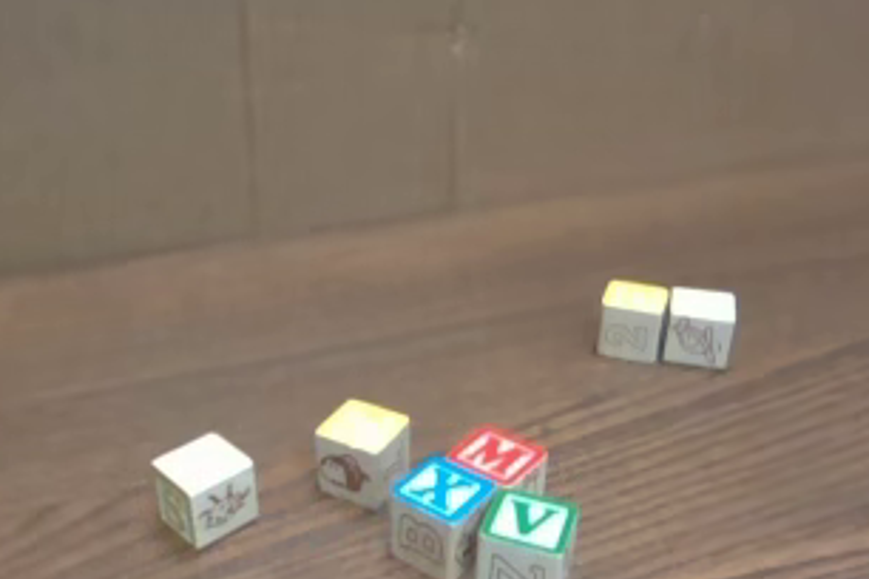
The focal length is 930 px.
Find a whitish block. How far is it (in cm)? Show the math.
Location: (205, 469)
Endpoints: (159, 513), (251, 467)
Size in pixels = √((251 − 159)² + (513 − 467)²) = 103 px
Real size ≈ 4.2 cm
Distance from the camera = focal length × real size / size in pixels = 930 × 4.2 / 103 = 37.9 cm
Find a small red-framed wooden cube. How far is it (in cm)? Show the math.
Location: (495, 452)
Endpoints: (461, 441), (547, 477)
Size in pixels = √((547 − 461)² + (477 − 441)²) = 93 px
Real size ≈ 3.6 cm
Distance from the camera = focal length × real size / size in pixels = 930 × 3.6 / 93 = 36.0 cm
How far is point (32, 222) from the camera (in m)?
0.605
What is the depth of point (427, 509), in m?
0.335
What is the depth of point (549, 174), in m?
0.690
